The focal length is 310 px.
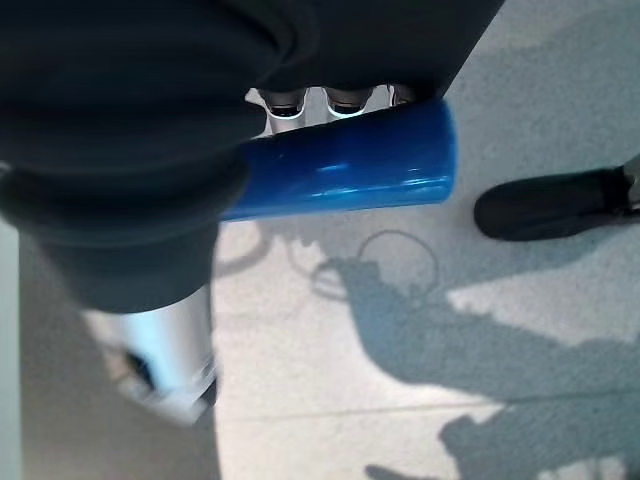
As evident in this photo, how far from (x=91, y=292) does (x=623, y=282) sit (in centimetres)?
52.4

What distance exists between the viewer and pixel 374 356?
1.378 feet

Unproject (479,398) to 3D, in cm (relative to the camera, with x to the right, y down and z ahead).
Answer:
(21.6, 17.6, 39.2)

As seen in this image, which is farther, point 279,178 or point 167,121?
point 279,178

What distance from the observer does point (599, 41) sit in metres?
0.386

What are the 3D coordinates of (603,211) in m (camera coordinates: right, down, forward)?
(0.315, -0.047, 0.331)

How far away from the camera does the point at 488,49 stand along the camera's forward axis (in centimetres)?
41.4

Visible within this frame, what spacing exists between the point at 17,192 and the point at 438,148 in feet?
0.341

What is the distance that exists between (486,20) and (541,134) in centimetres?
43.3

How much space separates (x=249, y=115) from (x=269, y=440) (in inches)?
18.52

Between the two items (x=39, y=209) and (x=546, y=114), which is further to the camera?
(x=546, y=114)

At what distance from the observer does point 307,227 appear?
1.469 feet

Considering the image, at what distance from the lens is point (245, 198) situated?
4.48 inches

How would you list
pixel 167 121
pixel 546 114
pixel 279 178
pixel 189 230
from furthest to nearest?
pixel 546 114 > pixel 279 178 > pixel 189 230 > pixel 167 121

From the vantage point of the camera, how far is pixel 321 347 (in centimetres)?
43.4

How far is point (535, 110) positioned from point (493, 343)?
0.981 ft

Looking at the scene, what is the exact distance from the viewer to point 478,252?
0.406 m

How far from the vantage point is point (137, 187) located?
6.3 cm

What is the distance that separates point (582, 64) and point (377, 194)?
1.571 feet

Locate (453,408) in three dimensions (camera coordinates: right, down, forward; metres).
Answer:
(0.187, 0.191, 0.397)

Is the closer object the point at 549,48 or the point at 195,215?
the point at 195,215

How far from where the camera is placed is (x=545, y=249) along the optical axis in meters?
0.392

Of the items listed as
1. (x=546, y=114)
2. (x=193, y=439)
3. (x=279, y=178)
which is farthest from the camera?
(x=193, y=439)
